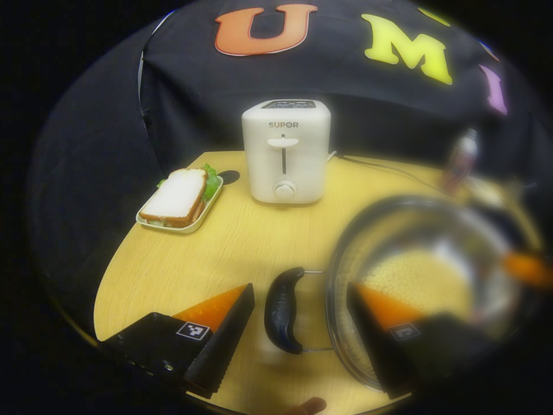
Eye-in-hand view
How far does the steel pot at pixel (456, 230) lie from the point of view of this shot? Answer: 15.5 cm
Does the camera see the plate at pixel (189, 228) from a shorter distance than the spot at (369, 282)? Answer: No
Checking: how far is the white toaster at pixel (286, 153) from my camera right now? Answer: 22.0 cm
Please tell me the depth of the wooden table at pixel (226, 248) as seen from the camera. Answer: 22.7 cm
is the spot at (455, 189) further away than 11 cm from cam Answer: Yes
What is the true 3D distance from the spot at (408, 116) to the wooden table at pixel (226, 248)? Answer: 62.1 cm
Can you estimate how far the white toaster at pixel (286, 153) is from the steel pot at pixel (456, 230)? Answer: 26.0 cm
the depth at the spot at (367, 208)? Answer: 16.2 cm
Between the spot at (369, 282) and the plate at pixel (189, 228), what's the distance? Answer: 24.0 cm
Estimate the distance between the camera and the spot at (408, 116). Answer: 39.2 cm
